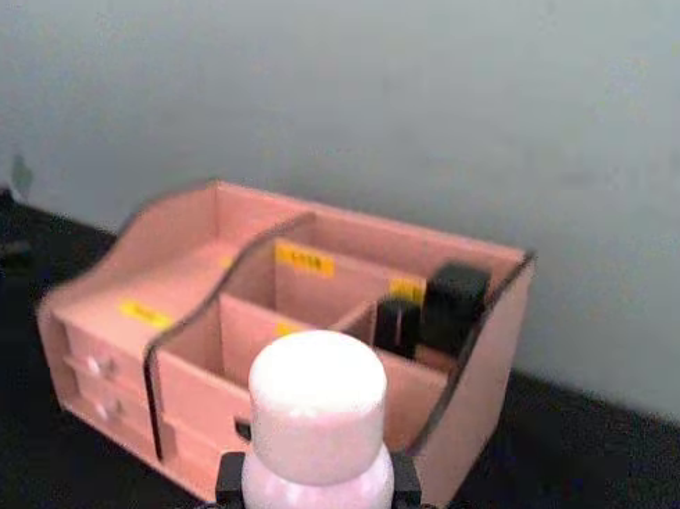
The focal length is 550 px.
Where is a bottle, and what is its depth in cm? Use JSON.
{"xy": [317, 475], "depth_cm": 12.9}
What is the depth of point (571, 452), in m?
0.376
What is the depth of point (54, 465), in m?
0.367
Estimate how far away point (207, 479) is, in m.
0.349
